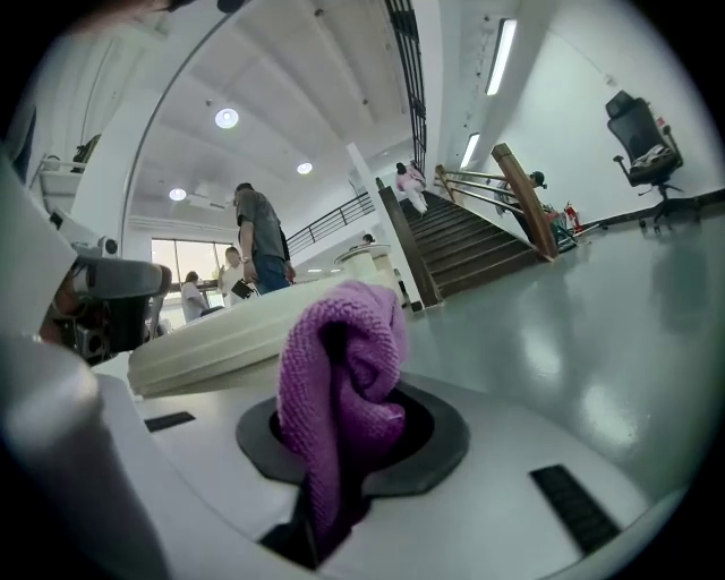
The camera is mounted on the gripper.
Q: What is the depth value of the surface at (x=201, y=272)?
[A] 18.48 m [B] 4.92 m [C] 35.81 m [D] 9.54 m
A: [B] 4.92 m
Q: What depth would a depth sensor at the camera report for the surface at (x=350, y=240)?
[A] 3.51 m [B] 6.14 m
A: [B] 6.14 m
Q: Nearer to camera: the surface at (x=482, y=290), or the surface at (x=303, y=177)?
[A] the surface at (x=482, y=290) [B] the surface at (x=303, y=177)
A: [A] the surface at (x=482, y=290)
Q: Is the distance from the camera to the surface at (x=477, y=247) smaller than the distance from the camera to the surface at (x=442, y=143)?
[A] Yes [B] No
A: [A] Yes
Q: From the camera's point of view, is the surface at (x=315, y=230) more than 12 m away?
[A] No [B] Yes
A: [A] No
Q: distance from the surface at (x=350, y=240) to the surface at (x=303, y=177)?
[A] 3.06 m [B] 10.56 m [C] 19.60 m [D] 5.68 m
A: [A] 3.06 m
